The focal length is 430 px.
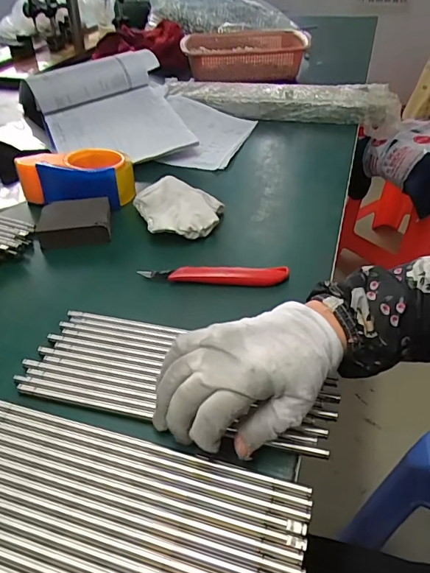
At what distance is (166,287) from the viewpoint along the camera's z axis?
0.447 meters

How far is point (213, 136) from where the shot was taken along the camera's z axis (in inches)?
28.27

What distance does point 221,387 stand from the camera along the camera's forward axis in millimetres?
276

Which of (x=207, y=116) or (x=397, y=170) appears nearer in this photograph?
(x=207, y=116)

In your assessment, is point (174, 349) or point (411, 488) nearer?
point (174, 349)

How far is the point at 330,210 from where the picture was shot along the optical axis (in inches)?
22.03

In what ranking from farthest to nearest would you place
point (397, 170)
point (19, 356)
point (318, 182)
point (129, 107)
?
point (397, 170) > point (129, 107) > point (318, 182) > point (19, 356)

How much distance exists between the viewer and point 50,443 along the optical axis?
1.016ft

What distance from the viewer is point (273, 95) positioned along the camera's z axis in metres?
0.779

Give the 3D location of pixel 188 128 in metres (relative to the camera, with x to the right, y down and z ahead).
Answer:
(-0.044, -0.256, 0.695)

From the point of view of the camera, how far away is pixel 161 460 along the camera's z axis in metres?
0.297

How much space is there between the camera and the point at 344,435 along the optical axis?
1.016 meters

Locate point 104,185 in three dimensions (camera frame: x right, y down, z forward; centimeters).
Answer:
(-14.0, -12.8, 54.4)

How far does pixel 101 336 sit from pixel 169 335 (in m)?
0.062

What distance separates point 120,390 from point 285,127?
616 millimetres

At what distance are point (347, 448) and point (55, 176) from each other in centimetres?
87.1

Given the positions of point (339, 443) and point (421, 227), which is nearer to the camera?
point (339, 443)

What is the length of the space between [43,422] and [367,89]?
74.4 cm

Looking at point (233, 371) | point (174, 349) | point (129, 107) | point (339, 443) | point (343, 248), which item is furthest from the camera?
point (343, 248)

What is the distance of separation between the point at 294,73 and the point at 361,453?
87.6cm

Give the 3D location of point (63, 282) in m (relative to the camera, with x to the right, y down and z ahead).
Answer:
(-0.168, -0.004, 0.475)

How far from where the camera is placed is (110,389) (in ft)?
1.128

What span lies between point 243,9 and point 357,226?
36.20 inches
